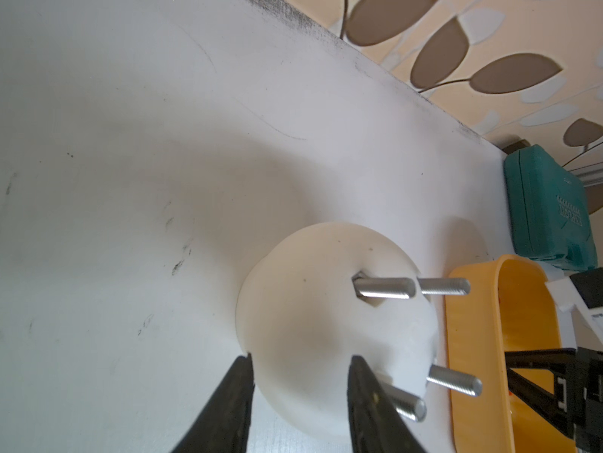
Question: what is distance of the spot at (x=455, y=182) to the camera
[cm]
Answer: 39.1cm.

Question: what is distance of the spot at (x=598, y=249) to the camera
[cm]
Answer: 57.6cm.

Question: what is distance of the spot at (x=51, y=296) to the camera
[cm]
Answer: 14.1cm.

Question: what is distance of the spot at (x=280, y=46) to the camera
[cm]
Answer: 25.7cm.

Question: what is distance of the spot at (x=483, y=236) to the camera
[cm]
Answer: 40.7cm.

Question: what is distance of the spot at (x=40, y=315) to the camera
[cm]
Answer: 13.8cm.

